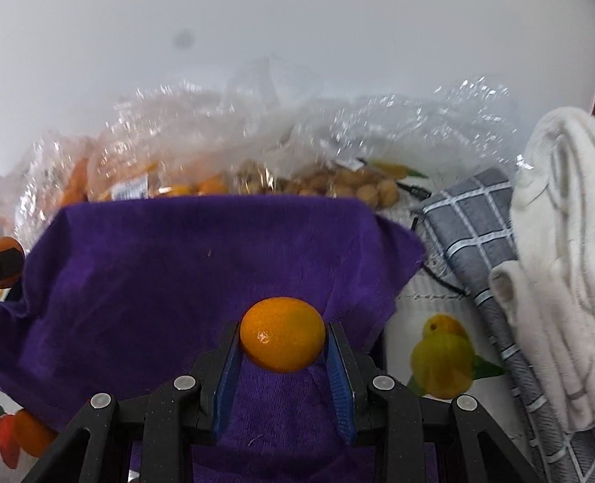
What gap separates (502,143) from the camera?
183mm

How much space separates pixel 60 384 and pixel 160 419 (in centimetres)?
18.1

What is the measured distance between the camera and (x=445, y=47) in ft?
0.738

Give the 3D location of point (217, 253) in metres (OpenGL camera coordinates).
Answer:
(-0.066, -0.010, -0.228)

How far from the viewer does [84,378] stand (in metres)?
0.146

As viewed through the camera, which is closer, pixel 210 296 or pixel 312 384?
pixel 312 384

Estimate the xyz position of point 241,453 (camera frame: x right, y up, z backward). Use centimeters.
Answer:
(-3.0, -11.7, -12.2)

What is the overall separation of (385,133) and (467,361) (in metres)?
0.174

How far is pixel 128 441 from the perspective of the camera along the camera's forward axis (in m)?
0.055

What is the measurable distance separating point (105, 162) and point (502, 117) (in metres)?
0.393

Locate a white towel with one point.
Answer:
(577,244)

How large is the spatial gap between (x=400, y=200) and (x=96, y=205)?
1.018 ft

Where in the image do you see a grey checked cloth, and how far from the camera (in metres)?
[485, 258], 0.178 metres

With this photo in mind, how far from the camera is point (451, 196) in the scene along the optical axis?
217mm

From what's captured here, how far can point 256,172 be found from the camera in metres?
0.253

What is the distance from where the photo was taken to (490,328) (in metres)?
0.155

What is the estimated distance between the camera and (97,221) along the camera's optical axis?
0.790 feet

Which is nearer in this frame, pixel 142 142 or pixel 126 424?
pixel 126 424

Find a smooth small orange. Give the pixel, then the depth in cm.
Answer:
(283, 333), 10.0 cm

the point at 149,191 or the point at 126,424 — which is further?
the point at 149,191
